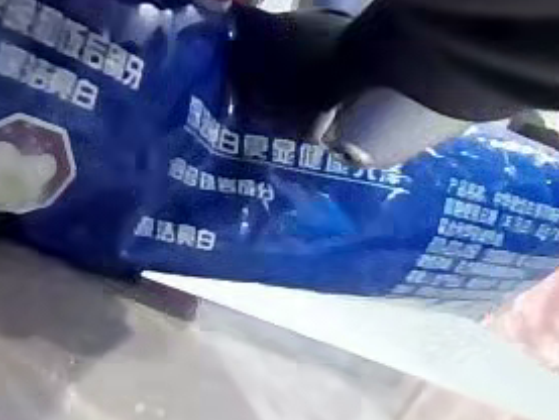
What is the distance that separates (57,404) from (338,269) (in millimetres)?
66

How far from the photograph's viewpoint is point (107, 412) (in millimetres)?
62

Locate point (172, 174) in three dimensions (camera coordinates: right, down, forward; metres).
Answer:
(-0.016, -0.005, 0.090)

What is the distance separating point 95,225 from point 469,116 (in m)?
0.054

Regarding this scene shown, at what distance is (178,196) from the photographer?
9.2cm

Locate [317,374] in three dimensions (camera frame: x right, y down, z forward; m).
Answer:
(0.007, 0.034, 0.133)

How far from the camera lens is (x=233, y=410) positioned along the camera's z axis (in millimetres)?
100

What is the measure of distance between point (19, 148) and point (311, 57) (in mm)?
44

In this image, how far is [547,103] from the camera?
8.5 cm

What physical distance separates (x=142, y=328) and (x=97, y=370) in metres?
0.018

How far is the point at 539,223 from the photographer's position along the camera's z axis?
0.505ft

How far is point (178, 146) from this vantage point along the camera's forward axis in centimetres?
8.9

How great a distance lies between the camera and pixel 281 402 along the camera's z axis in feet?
0.379

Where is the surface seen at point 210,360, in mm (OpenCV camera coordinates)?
(-13, 27, 113)

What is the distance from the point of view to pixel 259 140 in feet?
0.321

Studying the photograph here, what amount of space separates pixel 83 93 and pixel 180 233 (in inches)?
1.10

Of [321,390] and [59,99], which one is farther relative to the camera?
[321,390]

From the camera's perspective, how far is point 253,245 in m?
0.103

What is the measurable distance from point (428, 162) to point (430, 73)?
0.052m
